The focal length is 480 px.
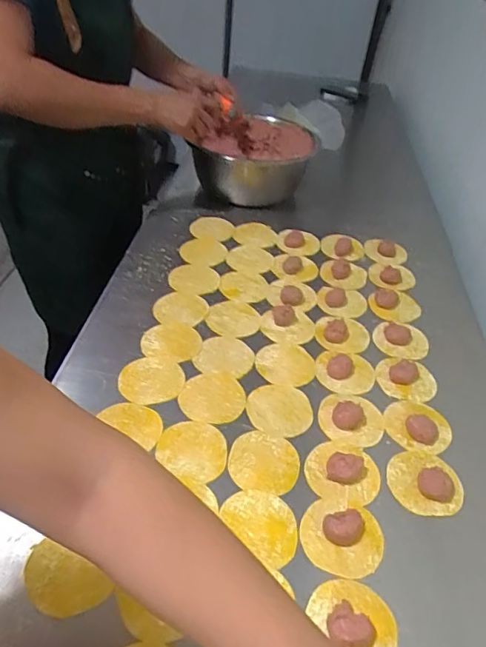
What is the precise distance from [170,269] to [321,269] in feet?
0.878

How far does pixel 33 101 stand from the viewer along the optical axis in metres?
0.774

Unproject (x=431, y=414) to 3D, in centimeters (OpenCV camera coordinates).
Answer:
(24.3, 11.7, 61.8)

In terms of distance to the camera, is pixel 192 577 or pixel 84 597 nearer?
pixel 192 577

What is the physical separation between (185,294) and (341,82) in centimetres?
93.5

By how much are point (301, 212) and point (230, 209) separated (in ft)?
0.726

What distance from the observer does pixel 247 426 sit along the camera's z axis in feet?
1.960

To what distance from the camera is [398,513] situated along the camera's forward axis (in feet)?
2.425

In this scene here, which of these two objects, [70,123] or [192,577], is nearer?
[192,577]

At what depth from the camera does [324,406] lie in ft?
2.037

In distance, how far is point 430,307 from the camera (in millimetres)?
814

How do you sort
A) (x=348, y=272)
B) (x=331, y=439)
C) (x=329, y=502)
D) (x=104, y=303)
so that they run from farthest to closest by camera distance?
(x=348, y=272) → (x=104, y=303) → (x=331, y=439) → (x=329, y=502)

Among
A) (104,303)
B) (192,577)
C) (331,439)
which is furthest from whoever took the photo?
(104,303)

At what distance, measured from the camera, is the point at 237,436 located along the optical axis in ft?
1.904

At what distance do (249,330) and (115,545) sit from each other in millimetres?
470

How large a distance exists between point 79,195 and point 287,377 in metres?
0.621

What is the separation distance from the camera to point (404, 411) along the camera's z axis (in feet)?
2.017

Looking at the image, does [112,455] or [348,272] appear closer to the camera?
[112,455]

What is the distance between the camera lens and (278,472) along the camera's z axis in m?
0.541

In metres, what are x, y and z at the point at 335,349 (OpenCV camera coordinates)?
(0.136, 0.037, 0.701)

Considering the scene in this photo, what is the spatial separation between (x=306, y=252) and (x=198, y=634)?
27.75 inches

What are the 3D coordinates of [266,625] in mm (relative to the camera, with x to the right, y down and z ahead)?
(13, 168, 267)

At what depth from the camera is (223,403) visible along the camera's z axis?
2.002 ft
